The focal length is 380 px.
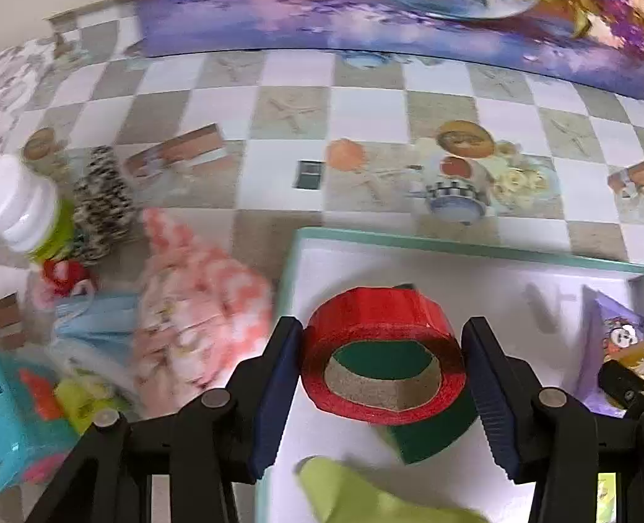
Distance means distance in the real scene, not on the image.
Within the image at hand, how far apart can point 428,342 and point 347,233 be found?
0.141 meters

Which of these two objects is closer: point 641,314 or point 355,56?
point 641,314

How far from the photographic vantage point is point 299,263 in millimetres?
251

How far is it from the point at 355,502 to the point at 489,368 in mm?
161

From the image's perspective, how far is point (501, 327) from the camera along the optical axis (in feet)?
0.790

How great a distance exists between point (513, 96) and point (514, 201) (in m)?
0.122

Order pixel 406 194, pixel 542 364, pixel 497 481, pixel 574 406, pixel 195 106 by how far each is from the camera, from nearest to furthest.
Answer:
pixel 574 406
pixel 497 481
pixel 542 364
pixel 406 194
pixel 195 106

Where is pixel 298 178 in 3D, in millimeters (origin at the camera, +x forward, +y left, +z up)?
(285, 19, 63)

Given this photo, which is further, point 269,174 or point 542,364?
point 269,174

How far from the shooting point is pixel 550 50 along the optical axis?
11.52 inches

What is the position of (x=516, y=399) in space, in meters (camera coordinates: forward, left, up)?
(0.072, -0.042, -0.032)

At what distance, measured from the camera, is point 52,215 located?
217 mm

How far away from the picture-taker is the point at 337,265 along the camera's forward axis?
25.9cm

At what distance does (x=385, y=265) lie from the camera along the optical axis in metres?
0.258

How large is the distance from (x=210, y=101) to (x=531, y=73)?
1.079 feet

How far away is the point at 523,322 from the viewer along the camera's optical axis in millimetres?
241

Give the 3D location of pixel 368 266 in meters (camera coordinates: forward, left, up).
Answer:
(0.258, -0.032, -0.003)

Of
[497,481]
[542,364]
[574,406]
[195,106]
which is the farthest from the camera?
[195,106]

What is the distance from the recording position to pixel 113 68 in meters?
0.341

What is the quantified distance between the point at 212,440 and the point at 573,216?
315 millimetres

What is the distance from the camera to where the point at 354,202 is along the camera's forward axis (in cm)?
27.8

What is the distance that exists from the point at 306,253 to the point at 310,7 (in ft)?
0.752

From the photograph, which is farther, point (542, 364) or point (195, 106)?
point (195, 106)
